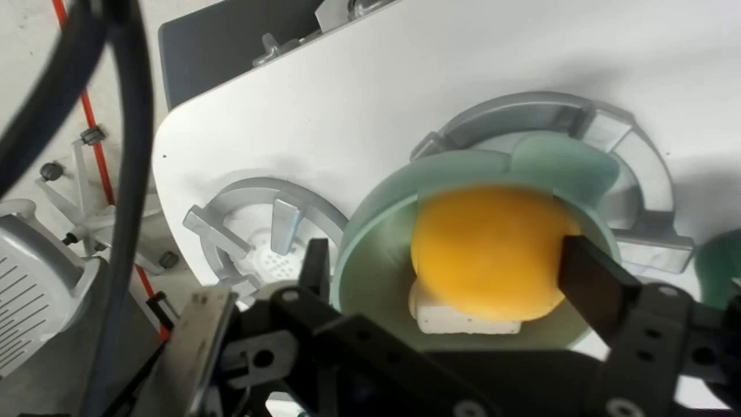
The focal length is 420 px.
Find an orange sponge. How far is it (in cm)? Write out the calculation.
Position in the image: (490, 254)
Endpoints: (413, 237), (559, 266)
Size in pixels = sqrt((559 - 413)^2 + (266 - 237)^2) = 149 px
Actual size: about 5.7 cm
Distance from the camera = focal length * actual size / size in pixels = 420 * 5.7 / 149 = 16.1 cm
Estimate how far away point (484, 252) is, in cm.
15.9
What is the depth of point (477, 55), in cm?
19.4
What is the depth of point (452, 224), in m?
0.165
